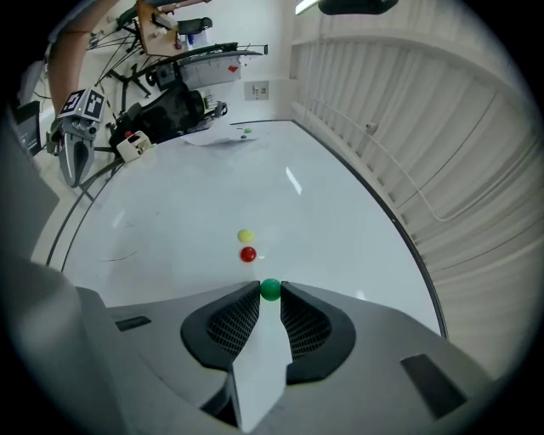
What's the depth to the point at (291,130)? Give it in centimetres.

46.0

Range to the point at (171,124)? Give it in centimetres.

103.2

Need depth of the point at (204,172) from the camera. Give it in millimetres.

284

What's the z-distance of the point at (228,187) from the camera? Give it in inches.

9.7

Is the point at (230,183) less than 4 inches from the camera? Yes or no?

No.

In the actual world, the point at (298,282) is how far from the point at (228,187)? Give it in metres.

0.210

